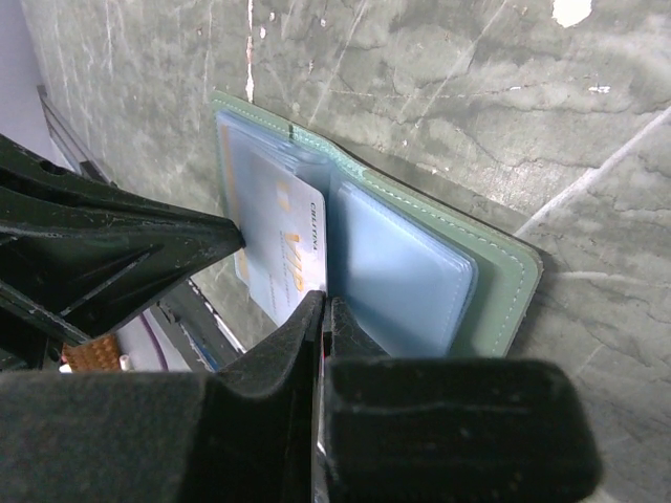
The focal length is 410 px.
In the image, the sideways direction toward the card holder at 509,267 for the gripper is right.
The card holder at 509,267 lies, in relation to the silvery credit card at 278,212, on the right side of it in the image.
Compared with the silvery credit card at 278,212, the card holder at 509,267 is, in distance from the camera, closer.
